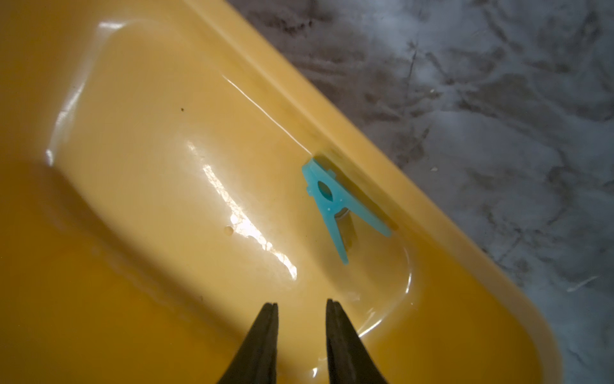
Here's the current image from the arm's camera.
The teal clothespin at (x=339, y=205) and the storage box at (x=149, y=166) sit about 11 centimeters from each other.
Comparing the storage box at (x=149, y=166) with the surface at (x=388, y=21), the object at greater depth is the storage box at (x=149, y=166).
In the real scene, the surface at (x=298, y=41) and the surface at (x=280, y=212) are separated by 8 centimeters, point to point.
The extra depth of the surface at (x=84, y=241) over the teal clothespin at (x=339, y=205) is 2 centimeters.
Looking through the camera, the surface at (x=86, y=212) is about 13 centimeters away.
The distance from the camera to the surface at (x=536, y=179) comes out to 11 centimeters.
The Euclidean distance from the surface at (x=388, y=21) to the surface at (x=84, y=241) measures 20 centimeters.
The real-world distance between the surface at (x=536, y=179) and the surface at (x=124, y=60) is approximately 22 centimeters.
